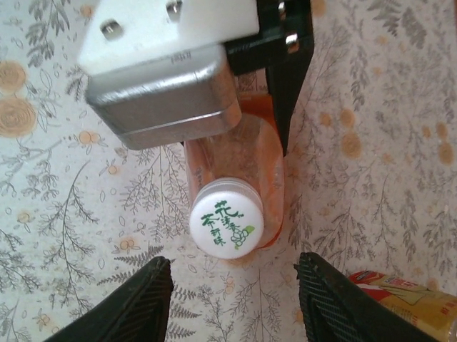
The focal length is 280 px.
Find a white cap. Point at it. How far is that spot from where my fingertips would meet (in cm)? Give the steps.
Where the fingertips would meet: pixel (235, 266), depth ≈ 9.6 cm
White cap: pixel (226, 221), depth ≈ 10.6 cm
Forward = object depth − fingertip depth = 10.6 − 9.6 = 1.0 cm
Right of the fingertips ≈ -0.3 cm
Down from the fingertips ≈ -1.4 cm
Total distance = √(forward² + right² + down²) = √(1.0² + (-0.3)² + (-1.4)²) = 1.7 cm
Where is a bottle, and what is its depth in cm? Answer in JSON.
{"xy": [235, 167], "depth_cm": 15.9}
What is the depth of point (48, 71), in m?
0.276
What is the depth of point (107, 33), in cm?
7.7
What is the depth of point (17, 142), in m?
0.261
